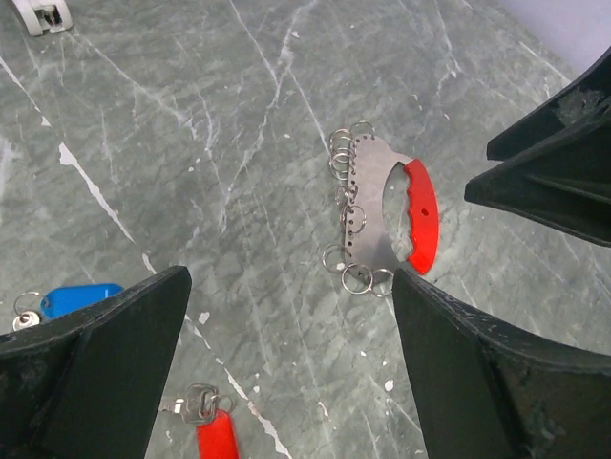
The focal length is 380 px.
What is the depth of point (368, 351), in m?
0.278
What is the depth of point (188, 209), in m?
0.289
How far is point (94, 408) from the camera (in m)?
0.083
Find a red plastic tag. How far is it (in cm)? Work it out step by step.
Location: (217, 444)
Edge pixels: (196, 439), (233, 433)
Span in the image = sqrt((233 - 196)^2 + (439 - 433)^2) = 37 px
Real span: about 2.2 cm
Depth = focal length * real span / span in the image = 380 * 2.2 / 37 = 22.6 cm
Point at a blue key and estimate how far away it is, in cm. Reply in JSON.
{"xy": [64, 300], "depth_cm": 23.6}
